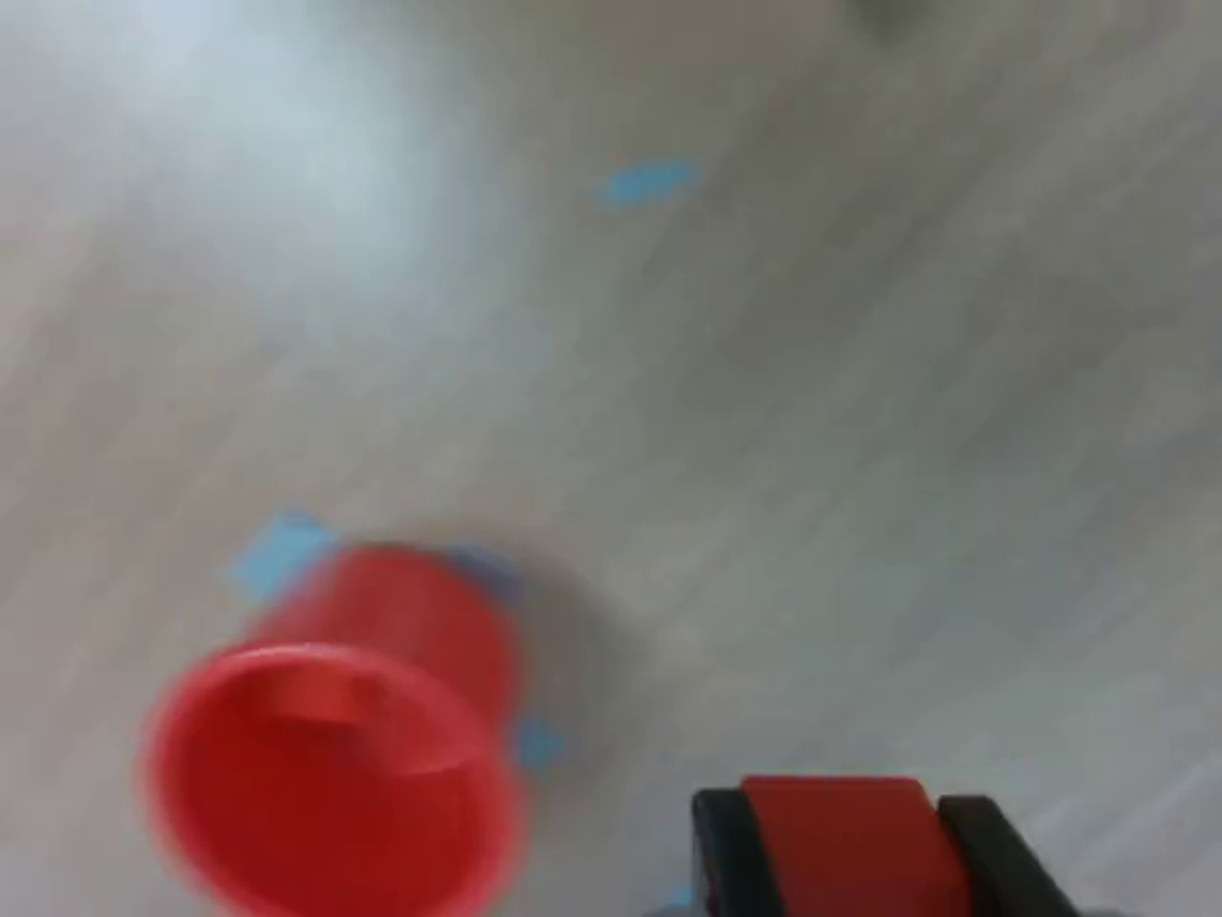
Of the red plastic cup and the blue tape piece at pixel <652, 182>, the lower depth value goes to the blue tape piece.
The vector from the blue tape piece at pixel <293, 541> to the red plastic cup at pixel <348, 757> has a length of 71 mm.
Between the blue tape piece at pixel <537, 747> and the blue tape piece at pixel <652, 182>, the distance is 181 mm.
